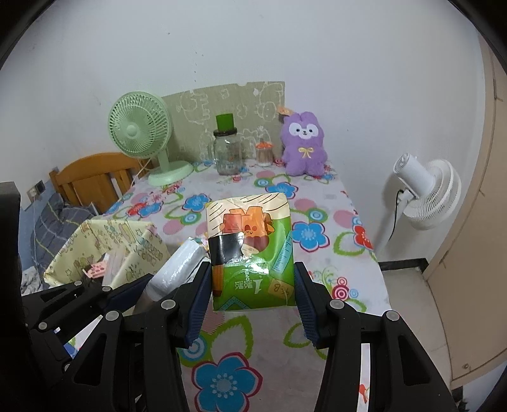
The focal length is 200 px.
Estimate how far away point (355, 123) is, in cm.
56.9
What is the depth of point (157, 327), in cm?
6.1
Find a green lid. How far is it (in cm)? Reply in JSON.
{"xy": [224, 120], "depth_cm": 50.9}
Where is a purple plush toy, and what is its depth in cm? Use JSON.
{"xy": [305, 155], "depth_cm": 53.0}
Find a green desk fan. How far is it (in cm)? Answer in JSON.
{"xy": [139, 126], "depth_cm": 43.1}
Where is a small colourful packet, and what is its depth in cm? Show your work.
Position in the image: (249, 229)
Edges: (246, 196), (255, 308)
Size in pixels = sqrt((255 - 246)^2 + (308 - 196)^2) = 112 px
Real size ≈ 6.9 cm
Depth = focal length * real size / size in pixels = 200 * 6.9 / 112 = 12.3 cm
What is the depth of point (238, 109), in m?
0.600
